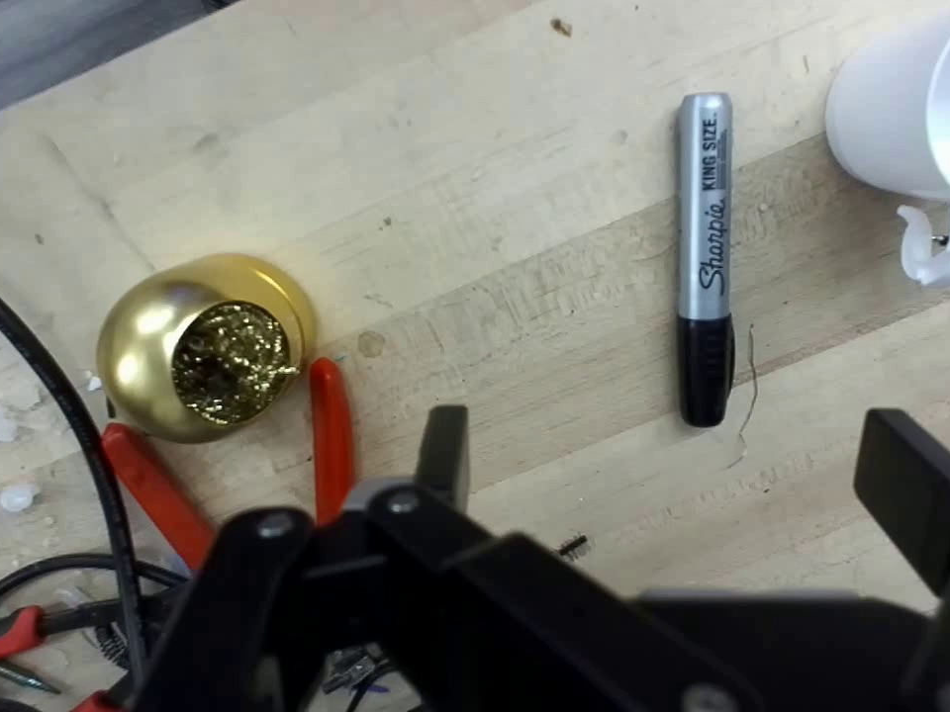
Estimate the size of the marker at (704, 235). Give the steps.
Physical size ≈ 13.9 cm
Opposite edges: (702, 94), (707, 426)
Size in the image = √((707 - 702)² + (426 - 94)²) = 332 px
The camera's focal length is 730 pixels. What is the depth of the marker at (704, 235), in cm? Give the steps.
Distance from the camera = focal length · physical size / size in the image = 730 · 13.9 / 332 = 30.6 cm
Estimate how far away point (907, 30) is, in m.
0.258
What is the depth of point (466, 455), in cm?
14.2
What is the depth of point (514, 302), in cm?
32.0
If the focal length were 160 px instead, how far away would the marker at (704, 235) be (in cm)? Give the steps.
Distance from the camera = focal length · physical size / size in the image = 160 · 13.9 / 332 = 6.7 cm
